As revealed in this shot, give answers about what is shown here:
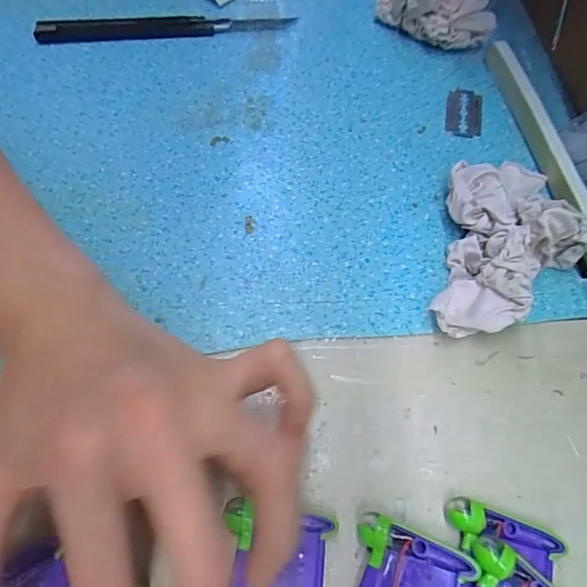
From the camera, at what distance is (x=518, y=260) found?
212 millimetres

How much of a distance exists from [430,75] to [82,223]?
23.8 cm

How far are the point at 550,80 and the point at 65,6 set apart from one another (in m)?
0.35

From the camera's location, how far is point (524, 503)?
193 millimetres

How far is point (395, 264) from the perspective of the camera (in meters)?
0.24

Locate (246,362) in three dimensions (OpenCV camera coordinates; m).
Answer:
(-0.017, 0.025, 0.167)

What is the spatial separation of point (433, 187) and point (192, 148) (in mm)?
145

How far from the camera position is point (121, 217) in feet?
0.82

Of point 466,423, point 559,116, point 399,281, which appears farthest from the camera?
point 559,116

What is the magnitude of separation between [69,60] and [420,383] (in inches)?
11.94

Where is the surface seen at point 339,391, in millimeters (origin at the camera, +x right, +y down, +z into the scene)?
(21, 45, 212)

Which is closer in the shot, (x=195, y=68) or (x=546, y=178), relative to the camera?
(x=546, y=178)

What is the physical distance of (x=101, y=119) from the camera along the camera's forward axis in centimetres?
28.1

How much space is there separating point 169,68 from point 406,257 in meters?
0.20

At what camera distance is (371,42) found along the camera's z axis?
12.37 inches

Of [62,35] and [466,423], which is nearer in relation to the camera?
[466,423]

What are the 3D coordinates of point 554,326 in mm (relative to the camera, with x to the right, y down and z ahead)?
(129, 16, 226)

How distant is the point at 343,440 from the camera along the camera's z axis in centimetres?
20.3

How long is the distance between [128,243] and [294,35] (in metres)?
0.19

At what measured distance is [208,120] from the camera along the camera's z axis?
0.28 metres

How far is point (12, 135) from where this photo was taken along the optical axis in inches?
10.84

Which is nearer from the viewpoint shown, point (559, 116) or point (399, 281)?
point (399, 281)

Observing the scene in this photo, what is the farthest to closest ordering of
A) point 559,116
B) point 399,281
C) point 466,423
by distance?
point 559,116 → point 399,281 → point 466,423
